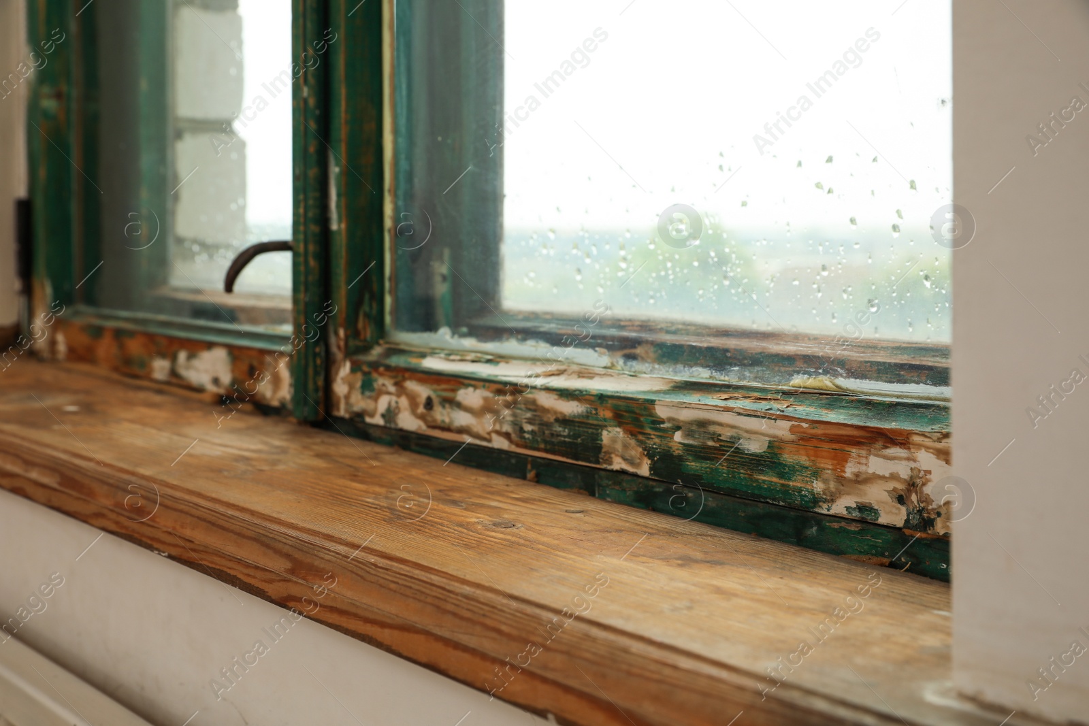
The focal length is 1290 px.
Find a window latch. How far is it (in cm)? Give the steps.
Location: (250, 258)
Edge pixels: (223, 279), (288, 239)
Span in pixels = sqrt((288 - 223)^2 + (279 - 239)^2) = 76 px
Real span ≈ 8.0 cm
Distance = focal length * real span / span in pixels = 1290 * 8.0 / 76 = 135.8 cm
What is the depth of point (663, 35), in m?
1.07
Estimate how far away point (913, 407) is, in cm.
91.8
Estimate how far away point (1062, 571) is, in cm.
69.9
